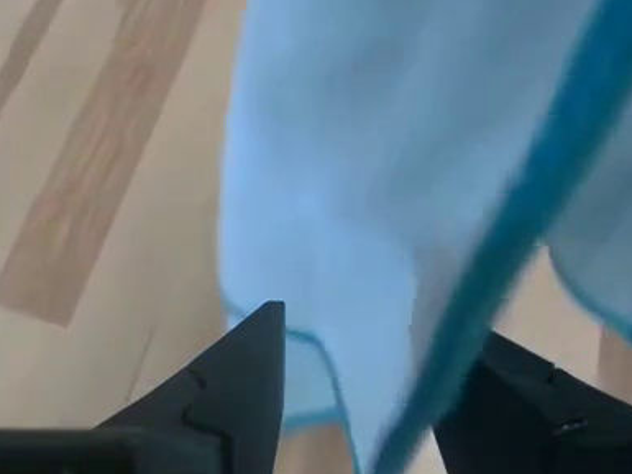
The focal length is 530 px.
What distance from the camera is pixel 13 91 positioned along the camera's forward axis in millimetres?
309

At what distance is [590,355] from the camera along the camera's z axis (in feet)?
0.897

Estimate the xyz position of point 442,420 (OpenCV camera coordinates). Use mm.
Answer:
(21, 31, 92)

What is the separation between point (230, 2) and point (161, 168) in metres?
0.122

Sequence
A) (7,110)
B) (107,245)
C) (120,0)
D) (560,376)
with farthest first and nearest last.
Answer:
1. (120,0)
2. (7,110)
3. (107,245)
4. (560,376)

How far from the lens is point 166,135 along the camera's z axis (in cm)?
30.4

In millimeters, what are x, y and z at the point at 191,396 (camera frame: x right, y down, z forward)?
(-15, 20, 66)

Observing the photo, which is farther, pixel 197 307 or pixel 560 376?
pixel 197 307

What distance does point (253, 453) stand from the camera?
7.3 centimetres

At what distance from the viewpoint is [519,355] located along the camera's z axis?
3.13 inches

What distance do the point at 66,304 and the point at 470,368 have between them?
0.800 ft

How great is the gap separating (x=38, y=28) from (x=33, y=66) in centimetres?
2.8

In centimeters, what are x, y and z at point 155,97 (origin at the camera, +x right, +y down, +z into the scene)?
(-9.5, -8.2, 31.1)

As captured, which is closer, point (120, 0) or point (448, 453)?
point (448, 453)

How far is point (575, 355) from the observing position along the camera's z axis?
27.3cm

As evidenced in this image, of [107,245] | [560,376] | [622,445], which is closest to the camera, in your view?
[622,445]

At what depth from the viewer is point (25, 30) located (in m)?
0.323

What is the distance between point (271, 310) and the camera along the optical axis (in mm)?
99

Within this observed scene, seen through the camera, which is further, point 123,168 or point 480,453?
point 123,168

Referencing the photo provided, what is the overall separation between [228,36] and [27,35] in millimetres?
125

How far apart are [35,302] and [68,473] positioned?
268mm

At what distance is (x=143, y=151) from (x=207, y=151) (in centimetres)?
3.6

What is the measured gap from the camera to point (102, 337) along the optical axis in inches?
10.48
